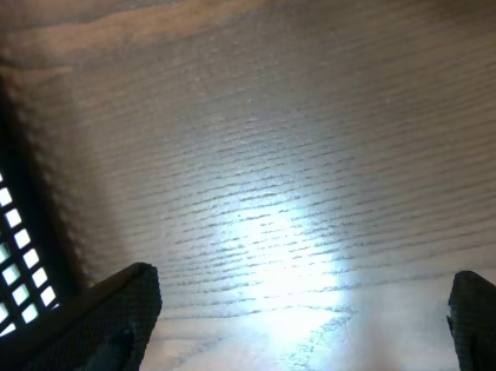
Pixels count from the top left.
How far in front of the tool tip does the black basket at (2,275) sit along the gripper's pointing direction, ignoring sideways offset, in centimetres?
About 7.2 cm along the axis.

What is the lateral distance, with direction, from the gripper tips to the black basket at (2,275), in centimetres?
That's 14.7 cm left.

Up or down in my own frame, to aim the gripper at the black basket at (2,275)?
It's down.

